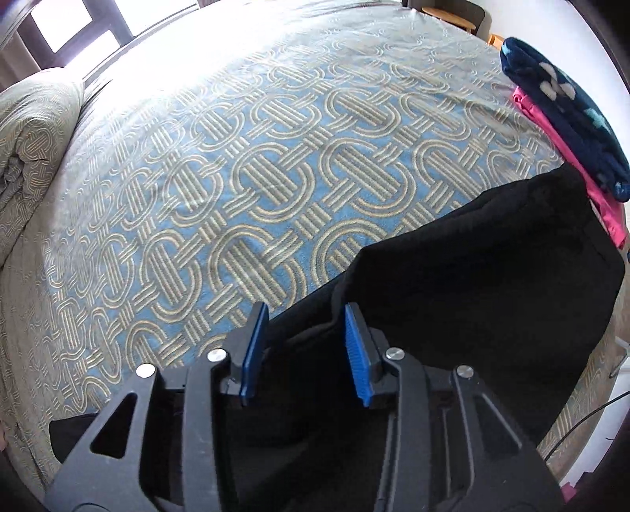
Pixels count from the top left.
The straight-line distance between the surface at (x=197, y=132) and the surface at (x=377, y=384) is 30.5cm.
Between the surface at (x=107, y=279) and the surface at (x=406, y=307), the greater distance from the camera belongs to the surface at (x=107, y=279).
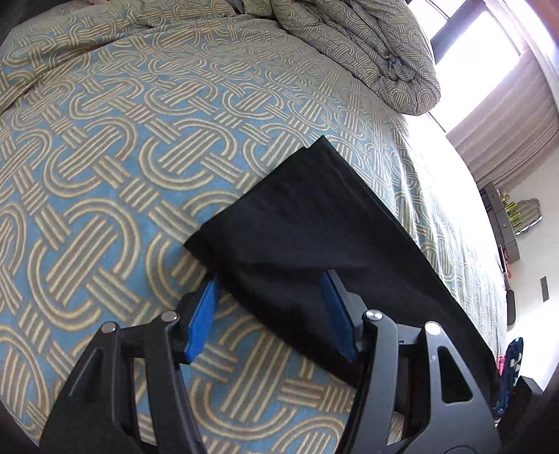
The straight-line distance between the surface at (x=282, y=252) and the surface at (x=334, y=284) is 4.9cm.
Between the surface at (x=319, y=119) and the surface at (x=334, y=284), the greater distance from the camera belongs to the surface at (x=319, y=119).
